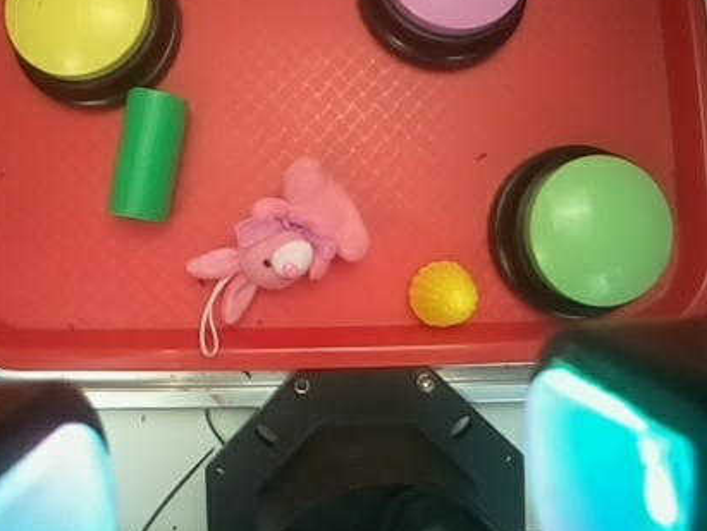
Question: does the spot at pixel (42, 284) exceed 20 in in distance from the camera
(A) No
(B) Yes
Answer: A

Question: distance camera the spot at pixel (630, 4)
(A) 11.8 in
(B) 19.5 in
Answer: A

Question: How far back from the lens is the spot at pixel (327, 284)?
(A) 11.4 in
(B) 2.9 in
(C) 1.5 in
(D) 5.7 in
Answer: A

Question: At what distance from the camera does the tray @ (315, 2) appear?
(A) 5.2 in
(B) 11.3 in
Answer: B

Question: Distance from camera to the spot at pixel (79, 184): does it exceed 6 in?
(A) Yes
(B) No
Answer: A

